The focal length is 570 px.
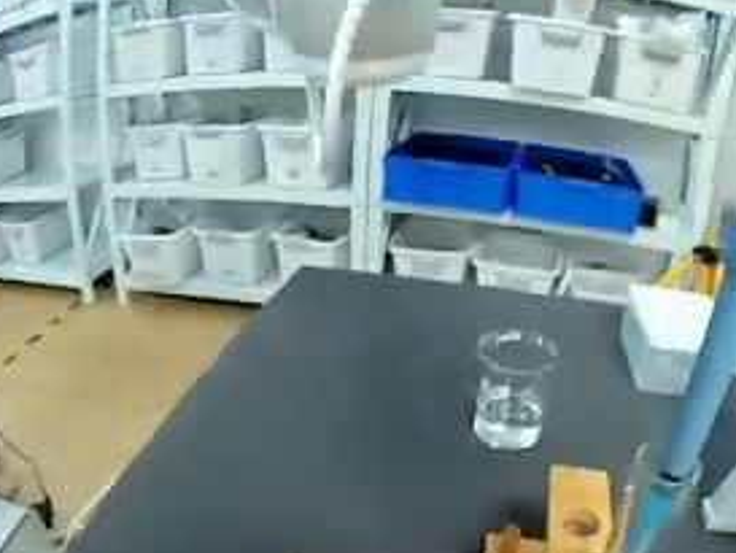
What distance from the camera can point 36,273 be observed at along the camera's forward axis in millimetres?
2617

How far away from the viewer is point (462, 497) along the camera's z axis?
40.2cm

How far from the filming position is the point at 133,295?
2547 millimetres

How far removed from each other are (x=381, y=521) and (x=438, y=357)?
0.774ft

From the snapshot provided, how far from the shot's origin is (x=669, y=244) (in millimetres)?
1742

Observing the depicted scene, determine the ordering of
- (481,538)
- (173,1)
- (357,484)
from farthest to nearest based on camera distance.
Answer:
(173,1), (357,484), (481,538)

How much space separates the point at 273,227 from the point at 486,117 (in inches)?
38.15

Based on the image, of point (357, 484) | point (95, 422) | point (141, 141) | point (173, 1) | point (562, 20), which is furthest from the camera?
point (173, 1)

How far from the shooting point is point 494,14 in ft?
5.413

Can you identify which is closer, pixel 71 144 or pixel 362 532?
pixel 362 532

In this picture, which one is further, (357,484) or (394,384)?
(394,384)

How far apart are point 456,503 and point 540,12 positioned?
2.044 metres

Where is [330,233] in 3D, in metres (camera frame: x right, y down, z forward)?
(-0.155, -0.175, 2.299)

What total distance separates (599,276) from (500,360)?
175.0cm

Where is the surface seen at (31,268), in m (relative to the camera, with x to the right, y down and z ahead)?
(-1.800, -0.130, 2.640)

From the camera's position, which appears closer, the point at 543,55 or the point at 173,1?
the point at 543,55

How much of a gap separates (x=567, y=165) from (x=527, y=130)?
0.852 ft

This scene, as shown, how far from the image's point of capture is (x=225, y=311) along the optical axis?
2.375 m

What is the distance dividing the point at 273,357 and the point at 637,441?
0.373 meters

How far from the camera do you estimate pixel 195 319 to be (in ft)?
7.614

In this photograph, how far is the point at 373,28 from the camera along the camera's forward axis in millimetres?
323

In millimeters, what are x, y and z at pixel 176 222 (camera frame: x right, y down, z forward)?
(-895, -272, 2548)

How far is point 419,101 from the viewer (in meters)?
2.330
